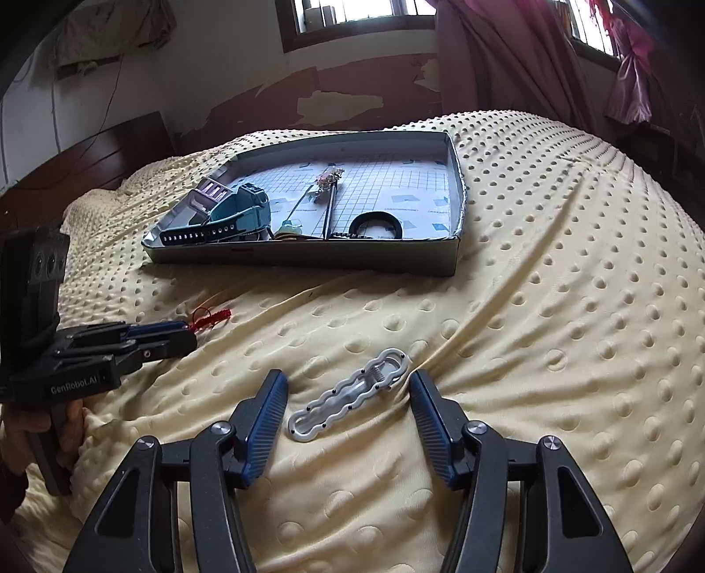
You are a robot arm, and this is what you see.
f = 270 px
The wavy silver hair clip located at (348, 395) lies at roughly 4.2 in from the camera.
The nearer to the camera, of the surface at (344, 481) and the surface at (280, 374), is the surface at (344, 481).
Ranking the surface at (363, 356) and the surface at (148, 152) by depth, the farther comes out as the surface at (148, 152).
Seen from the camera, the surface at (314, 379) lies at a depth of 4.5 in.
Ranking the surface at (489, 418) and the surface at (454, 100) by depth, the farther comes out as the surface at (454, 100).
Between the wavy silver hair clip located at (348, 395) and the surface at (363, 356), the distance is 0.8 in.
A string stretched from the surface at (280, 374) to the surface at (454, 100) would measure 40.8 in.
